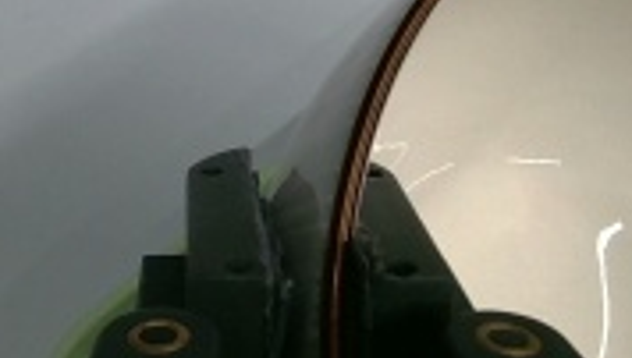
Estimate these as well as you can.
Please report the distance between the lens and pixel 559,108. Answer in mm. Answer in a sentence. In this image, the depth of pixel 559,108 is roughly 163 millimeters.
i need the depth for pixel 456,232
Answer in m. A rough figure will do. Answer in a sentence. Seen from the camera, pixel 456,232 lies at a depth of 0.17 meters.
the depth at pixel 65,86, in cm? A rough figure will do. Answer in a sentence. Pixel 65,86 has a depth from the camera of 20 centimeters.
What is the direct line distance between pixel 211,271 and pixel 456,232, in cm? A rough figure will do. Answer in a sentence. Pixel 211,271 and pixel 456,232 are 10 centimeters apart.
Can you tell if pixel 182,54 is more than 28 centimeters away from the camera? No
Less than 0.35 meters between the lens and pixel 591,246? Yes
